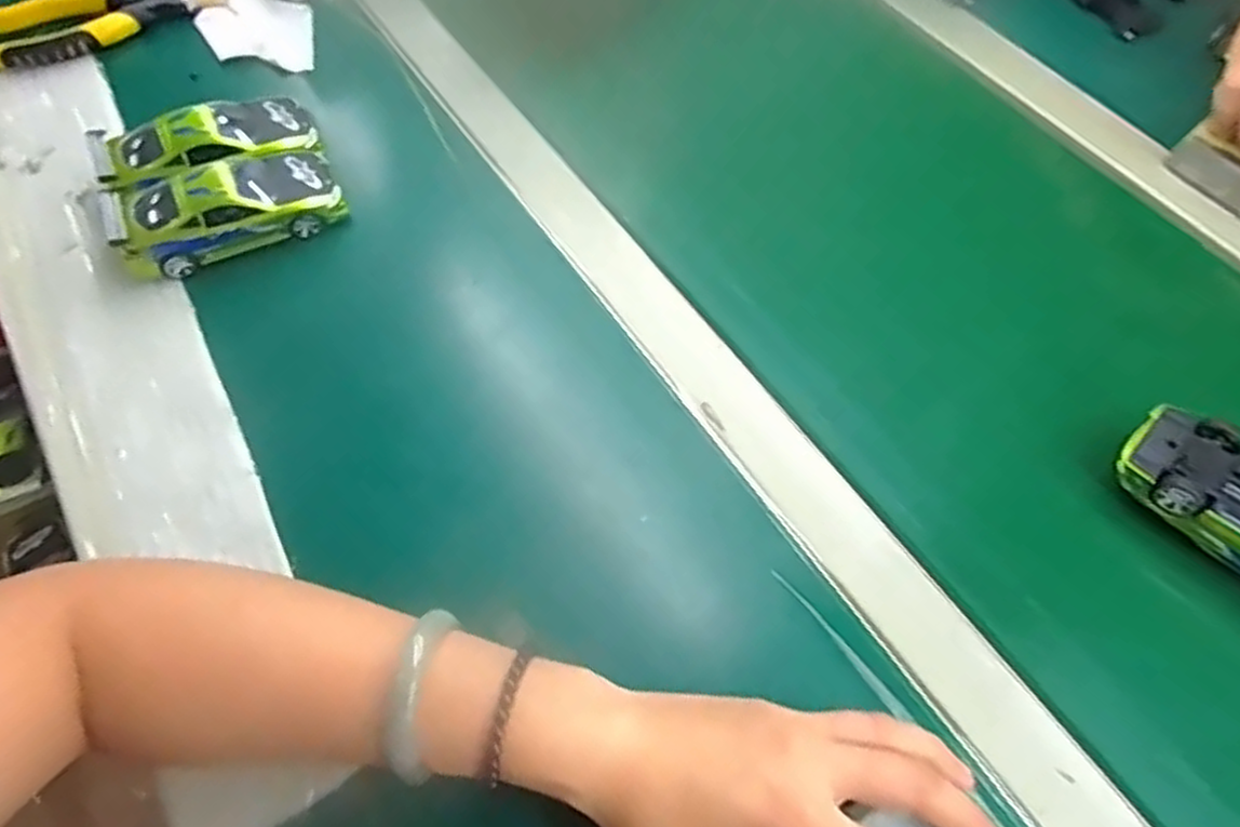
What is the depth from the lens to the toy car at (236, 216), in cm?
46.3
